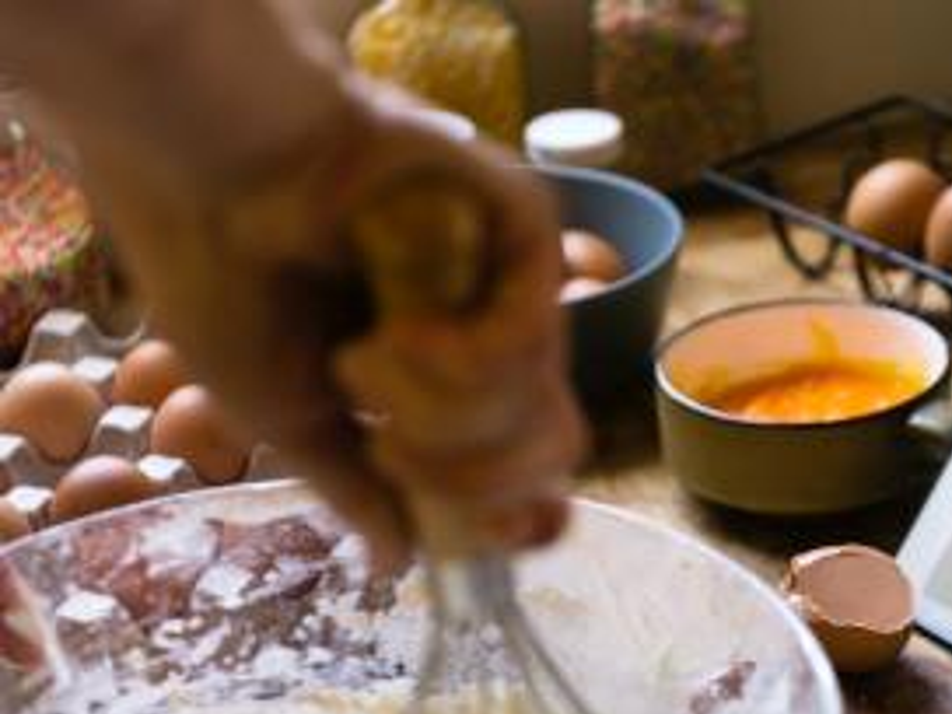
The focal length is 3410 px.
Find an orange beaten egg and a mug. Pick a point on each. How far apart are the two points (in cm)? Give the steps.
Orange beaten egg: pixel (813, 386), depth ≈ 148.1 cm
Mug: pixel (810, 442), depth ≈ 140.5 cm
Gap across the image ≈ 2.7 cm
Depth gap = 148.1 - 140.5 = 7.6 cm
Straight-line distance = √(gap across the image² + depth gap²) = √(2.7² + 7.6²) = 8.1 cm
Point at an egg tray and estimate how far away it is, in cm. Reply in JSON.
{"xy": [869, 257], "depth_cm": 161.2}
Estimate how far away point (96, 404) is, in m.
1.460
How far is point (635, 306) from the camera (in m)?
1.497
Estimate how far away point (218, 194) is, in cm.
94.8
